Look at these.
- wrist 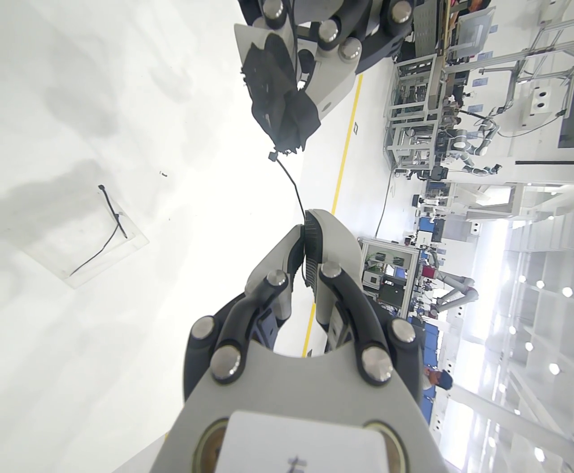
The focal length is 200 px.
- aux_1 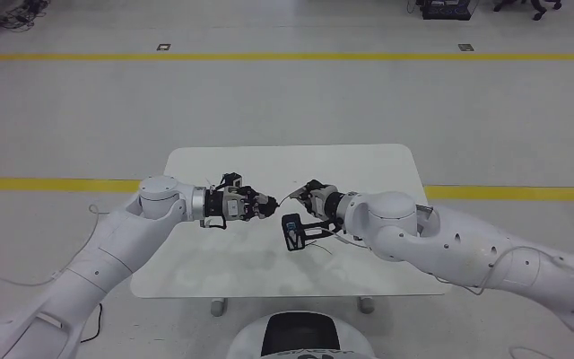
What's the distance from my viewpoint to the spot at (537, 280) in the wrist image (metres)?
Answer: About 4.34 m.
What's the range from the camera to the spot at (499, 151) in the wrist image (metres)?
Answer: About 4.47 m.
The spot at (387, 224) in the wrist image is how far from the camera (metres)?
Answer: About 4.54 m.
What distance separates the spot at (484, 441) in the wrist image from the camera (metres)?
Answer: About 4.23 m.
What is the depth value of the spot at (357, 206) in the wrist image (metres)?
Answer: About 3.01 m.
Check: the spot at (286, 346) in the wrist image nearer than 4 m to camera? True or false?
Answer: True.
